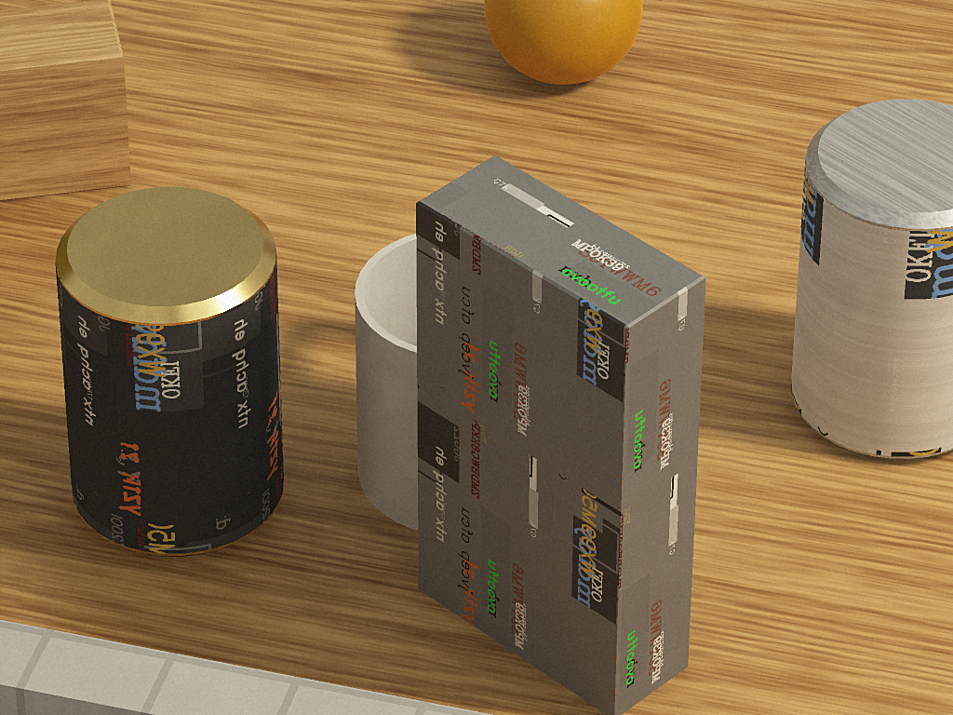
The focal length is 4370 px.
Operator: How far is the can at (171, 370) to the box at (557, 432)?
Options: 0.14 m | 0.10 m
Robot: 0.14 m
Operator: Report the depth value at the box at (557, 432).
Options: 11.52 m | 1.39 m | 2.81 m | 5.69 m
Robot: 1.39 m
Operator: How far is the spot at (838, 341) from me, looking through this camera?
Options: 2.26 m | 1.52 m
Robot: 1.52 m
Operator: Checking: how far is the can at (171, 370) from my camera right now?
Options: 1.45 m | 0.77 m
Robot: 1.45 m
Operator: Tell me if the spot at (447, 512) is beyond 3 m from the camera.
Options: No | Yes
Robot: No
